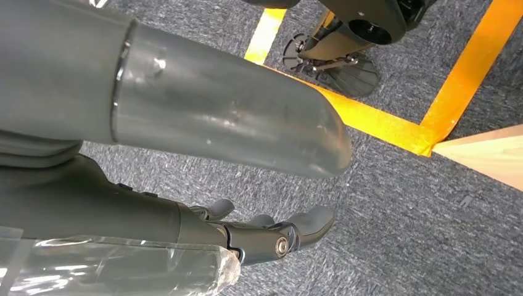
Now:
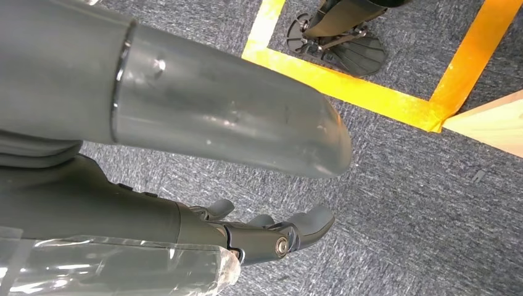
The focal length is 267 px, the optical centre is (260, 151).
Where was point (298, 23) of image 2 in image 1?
[294, 43]
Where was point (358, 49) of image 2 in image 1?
[351, 70]
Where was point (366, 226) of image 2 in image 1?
[355, 246]
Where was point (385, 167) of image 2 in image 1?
[375, 188]
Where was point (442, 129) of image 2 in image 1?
[432, 153]
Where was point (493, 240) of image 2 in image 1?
[479, 266]
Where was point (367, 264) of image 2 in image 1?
[355, 285]
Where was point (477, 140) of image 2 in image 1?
[465, 165]
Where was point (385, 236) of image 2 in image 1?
[373, 257]
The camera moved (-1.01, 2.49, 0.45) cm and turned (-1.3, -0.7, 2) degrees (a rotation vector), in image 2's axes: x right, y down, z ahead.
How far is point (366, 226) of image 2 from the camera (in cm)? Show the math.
Match in image 1: (355, 246)
Lens distortion: small
Without the rotation = (355, 246) rotated by (1.3, 0.7, -2) degrees = (361, 236)
Parallax in y = 236 - 226 = 10 px
Pixels from centre = 236 - 151 = 85 px
Depth = (focal length × move down - pixels from centre × move ahead) / parallax = (267 × 2.49 - 85 × 0.45) / 10 = (664.83 - 38.25) / 10 = 626.58 / 10 = 62.7 cm
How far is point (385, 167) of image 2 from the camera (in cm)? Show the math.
Match in image 1: (375, 188)
Lens distortion: small
Without the rotation = (375, 188) rotated by (1.3, 0.7, -2) degrees = (380, 178)
Parallax in y = 178 - 167 = 11 px
Pixels from centre = 178 - 151 = 27 px
Depth = (focal length × move down - pixels from centre × move ahead) / parallax = (267 × 2.49 - 27 × 0.45) / 11 = (664.83 - 12.15) / 11 = 652.68 / 11 = 59.3 cm
